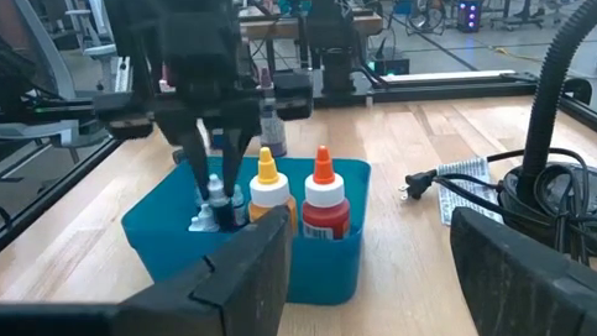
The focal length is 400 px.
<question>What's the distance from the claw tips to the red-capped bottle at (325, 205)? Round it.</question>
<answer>Roughly 16 centimeters</answer>
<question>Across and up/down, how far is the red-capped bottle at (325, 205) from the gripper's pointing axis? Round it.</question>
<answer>Left 2 centimeters / down 6 centimeters</answer>
